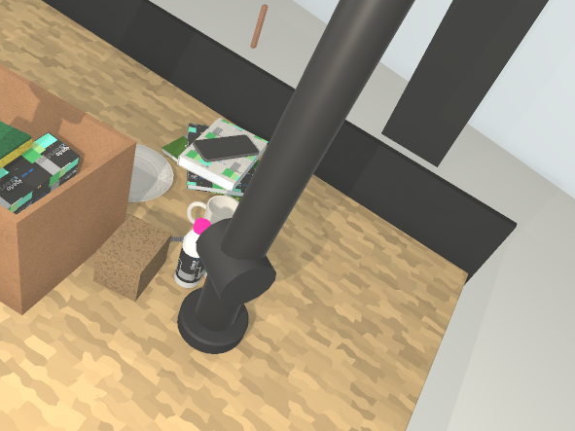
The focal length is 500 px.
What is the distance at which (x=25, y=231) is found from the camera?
2.309 ft

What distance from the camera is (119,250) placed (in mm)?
866

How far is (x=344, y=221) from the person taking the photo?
1246mm

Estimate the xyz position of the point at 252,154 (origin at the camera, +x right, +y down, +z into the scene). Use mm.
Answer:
(-85, -149, 1218)

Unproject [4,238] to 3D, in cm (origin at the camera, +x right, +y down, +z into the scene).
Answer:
(-39.9, 3.3, 70.9)

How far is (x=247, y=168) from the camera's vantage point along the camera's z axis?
1203 mm

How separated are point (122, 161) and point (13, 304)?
0.288 metres

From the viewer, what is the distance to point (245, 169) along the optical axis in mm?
1178

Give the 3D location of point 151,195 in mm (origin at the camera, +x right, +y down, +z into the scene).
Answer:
(-293, -44, 1081)

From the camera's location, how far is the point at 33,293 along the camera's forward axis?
32.07 inches

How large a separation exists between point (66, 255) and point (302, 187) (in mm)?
443

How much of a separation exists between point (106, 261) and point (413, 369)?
615 millimetres

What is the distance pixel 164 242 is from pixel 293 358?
31.5 cm

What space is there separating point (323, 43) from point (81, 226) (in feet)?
1.713

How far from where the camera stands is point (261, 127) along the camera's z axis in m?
1.354

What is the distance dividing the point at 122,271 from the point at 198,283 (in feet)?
0.534

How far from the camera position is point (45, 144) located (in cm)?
87.7

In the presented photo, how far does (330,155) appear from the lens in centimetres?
128.6
